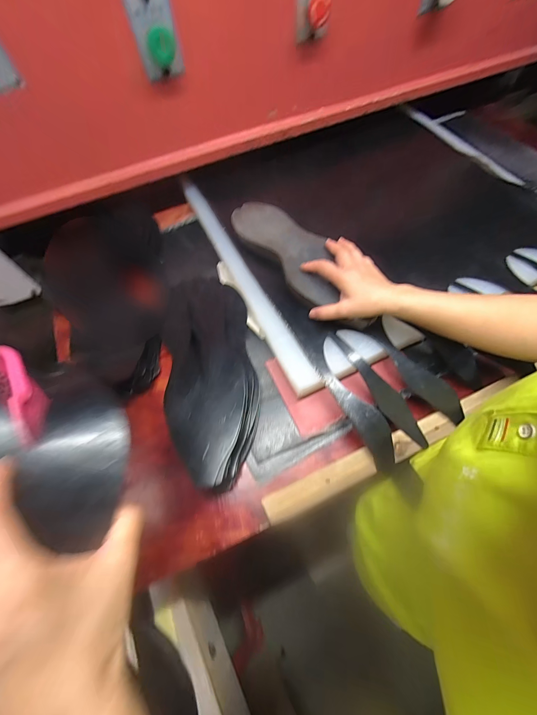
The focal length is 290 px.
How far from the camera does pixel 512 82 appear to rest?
0.717 metres

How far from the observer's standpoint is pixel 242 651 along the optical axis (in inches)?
37.74

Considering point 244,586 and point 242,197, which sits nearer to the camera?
point 242,197

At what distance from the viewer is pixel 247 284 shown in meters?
0.486

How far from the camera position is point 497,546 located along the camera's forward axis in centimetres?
15.6

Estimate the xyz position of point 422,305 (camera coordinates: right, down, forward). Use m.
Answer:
(0.194, -0.066, 0.360)

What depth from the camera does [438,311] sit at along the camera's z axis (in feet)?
1.170

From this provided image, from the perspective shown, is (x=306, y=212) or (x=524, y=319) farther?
(x=306, y=212)

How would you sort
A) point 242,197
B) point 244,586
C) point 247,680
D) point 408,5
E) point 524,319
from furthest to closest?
point 244,586 > point 247,680 > point 242,197 > point 408,5 > point 524,319

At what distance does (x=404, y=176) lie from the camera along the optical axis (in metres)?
0.652

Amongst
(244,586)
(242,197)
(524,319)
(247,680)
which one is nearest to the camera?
(524,319)

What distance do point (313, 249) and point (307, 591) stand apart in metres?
1.292

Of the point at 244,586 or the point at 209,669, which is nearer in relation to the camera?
the point at 209,669

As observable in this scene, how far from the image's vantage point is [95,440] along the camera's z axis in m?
0.219

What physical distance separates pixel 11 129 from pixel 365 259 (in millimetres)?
630

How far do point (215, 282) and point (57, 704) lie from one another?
1.529 ft

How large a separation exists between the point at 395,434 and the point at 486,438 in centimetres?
15.4

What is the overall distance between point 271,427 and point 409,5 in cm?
68.2

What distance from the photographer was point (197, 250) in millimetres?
582

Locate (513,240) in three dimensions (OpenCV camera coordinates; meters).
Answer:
(0.421, -0.201, 0.491)

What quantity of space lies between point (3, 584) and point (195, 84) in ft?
2.674

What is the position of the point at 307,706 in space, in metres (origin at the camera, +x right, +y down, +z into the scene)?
(0.125, 1.105, 0.903)

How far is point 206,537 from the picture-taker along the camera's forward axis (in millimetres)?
357
